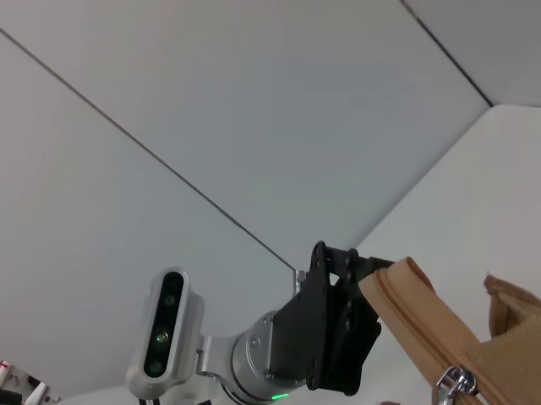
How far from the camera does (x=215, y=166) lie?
0.752 metres

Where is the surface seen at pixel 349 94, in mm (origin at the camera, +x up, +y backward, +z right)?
(163, -762, 109)

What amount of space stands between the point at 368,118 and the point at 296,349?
0.520 meters

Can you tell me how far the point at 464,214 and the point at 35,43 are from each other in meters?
0.590

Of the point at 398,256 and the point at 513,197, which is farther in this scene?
the point at 398,256

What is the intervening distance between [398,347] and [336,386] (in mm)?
338

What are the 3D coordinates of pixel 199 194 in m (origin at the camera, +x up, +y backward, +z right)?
(0.014, -0.760, -0.115)

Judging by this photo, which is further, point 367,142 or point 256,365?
point 367,142

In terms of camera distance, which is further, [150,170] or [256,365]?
[150,170]

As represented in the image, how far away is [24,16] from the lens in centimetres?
64.8

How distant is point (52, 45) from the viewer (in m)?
0.664

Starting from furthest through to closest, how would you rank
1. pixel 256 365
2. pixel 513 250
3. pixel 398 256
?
1. pixel 398 256
2. pixel 513 250
3. pixel 256 365

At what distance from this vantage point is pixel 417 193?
77.5cm

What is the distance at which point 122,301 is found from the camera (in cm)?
78.0

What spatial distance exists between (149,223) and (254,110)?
0.227 m

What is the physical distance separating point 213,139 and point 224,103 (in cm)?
5.4

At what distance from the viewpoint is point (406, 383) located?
1.823 feet

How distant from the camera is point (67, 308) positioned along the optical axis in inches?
30.14

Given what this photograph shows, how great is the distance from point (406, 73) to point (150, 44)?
373 millimetres

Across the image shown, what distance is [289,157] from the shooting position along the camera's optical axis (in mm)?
770

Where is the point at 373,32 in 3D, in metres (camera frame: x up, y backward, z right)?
(0.248, -0.745, 0.140)

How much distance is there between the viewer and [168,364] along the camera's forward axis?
340 mm

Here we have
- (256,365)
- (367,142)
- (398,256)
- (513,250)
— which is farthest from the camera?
(367,142)
